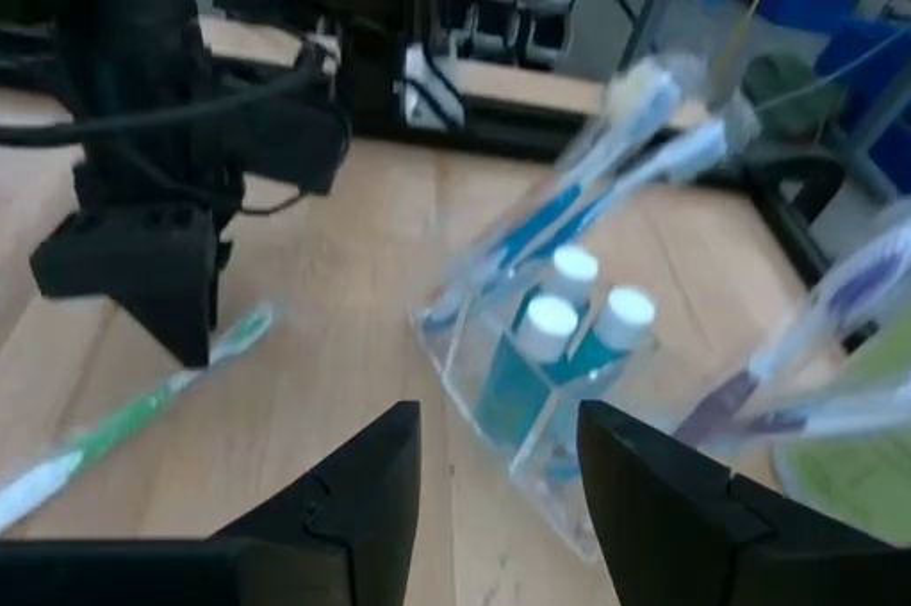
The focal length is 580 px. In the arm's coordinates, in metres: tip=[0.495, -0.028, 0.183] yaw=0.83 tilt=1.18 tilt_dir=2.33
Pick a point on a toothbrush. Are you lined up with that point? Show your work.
Toothbrush: pixel (15, 501)
Spot straight below the gripper: below the picture
Gap right in the picture ~ -0.169 m
Gap up in the picture ~ 0.058 m
Picture right, in the arm's axes = (cos(yaw), sin(yaw)) = (cos(0.83), sin(0.83)) = (0.675, 0.738)
Picture up, in the arm's axes = (-sin(yaw), cos(yaw)) = (-0.738, 0.675)
Move = gap right * picture right + gap up * picture up = -0.169 * (0.675, 0.738) + 0.058 * (-0.738, 0.675) = (-0.157, -0.086) m
New position = tip + move = (0.495, -0.028) + (-0.157, -0.086) = (0.338, -0.114) m
Distance to move = sqrt((-0.157)**2 + (-0.086)**2) = 0.179 m
Lined up (within 0.02 m)? 0.179 >= 0.02, so no
